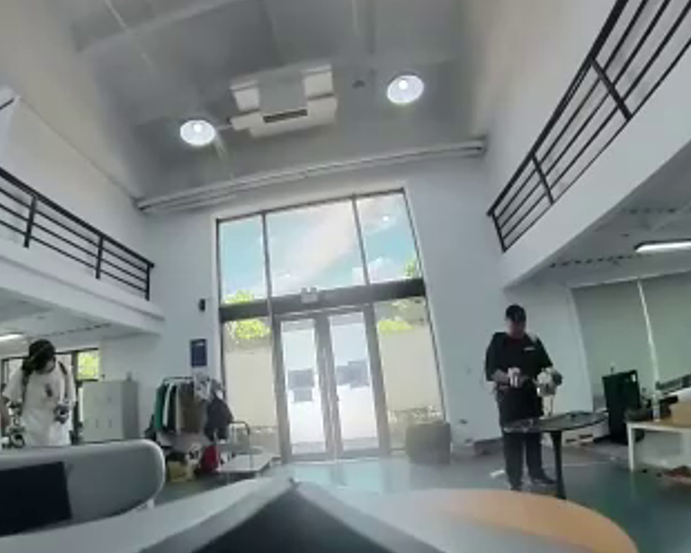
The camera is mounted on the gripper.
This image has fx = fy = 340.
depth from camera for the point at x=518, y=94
Approx. 3.73 meters

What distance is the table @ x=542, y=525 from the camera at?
Approx. 0.63 meters

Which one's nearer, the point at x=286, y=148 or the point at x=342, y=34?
The point at x=342, y=34

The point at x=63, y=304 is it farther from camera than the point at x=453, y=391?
Nope

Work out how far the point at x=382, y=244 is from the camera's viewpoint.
Approx. 5.23 meters

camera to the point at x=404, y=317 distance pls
Approx. 4.89 meters

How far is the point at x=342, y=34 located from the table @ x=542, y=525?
Approx. 5.12 meters

